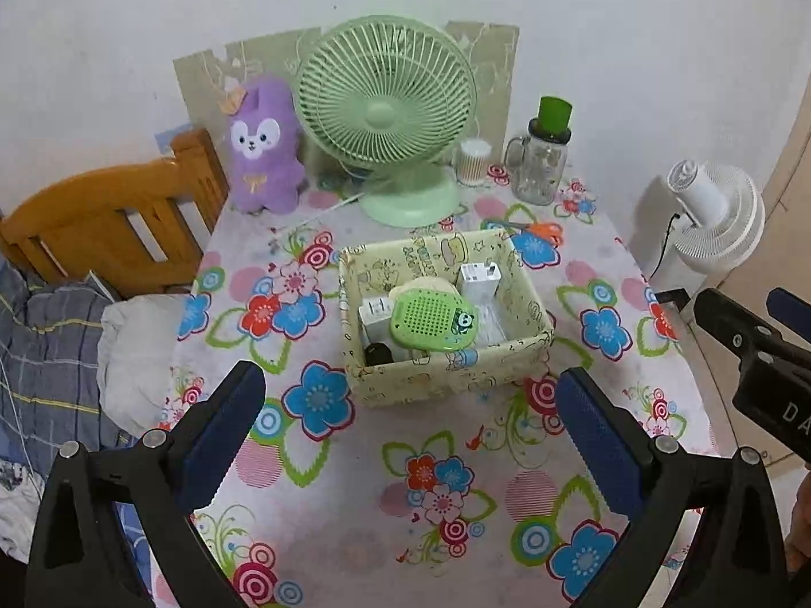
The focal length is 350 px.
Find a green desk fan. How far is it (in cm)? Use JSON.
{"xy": [386, 91], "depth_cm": 34.3}
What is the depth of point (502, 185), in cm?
62.6
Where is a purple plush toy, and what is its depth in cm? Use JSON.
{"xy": [265, 174], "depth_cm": 52.6}
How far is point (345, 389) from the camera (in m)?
0.375
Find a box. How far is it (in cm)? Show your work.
Position in the image: (369, 270)
Opposite edges: (432, 236), (454, 392)
Span in the image = √((454 − 432)² + (392 − 236)²) = 158 px
True span ≈ 17.3 cm
Distance from the camera = focal length × true span ÷ span in the image = 350 × 17.3 ÷ 158 = 38.3 cm
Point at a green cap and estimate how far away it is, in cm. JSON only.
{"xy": [554, 112], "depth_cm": 46.5}
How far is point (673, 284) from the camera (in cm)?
119.5
